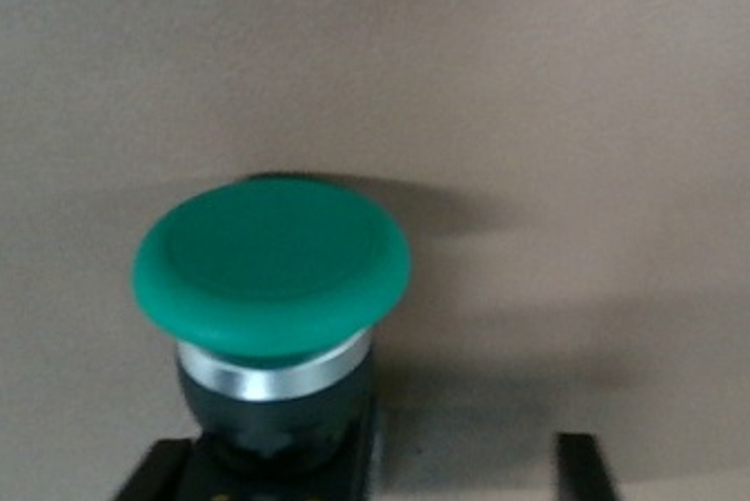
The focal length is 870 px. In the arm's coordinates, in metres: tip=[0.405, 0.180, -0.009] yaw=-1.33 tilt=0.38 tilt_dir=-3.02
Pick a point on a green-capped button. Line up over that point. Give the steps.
Green-capped button: pixel (263, 270)
Where the gripper would land: (377, 474)
Gap right in the image ~ -0.010 m
Gap up in the image ~ 0.062 m
Image right, in the arm's axes = (cos(yaw), sin(yaw)) = (cos(-1.33), sin(-1.33)) = (0.238, -0.971)
Image up, in the arm's axes = (-sin(yaw), cos(yaw)) = (0.971, 0.238)
Move = gap right * image right + gap up * image up = -0.010 * (0.238, -0.971) + 0.062 * (0.971, 0.238) = (0.058, 0.024) m
New position = tip + move = (0.405, 0.180) + (0.058, 0.024) = (0.463, 0.204) m
Length of the move = sqrt(0.058**2 + 0.024**2) = 0.063 m
Lined up before moving (within 0.02 m)? 0.063 >= 0.02, so no
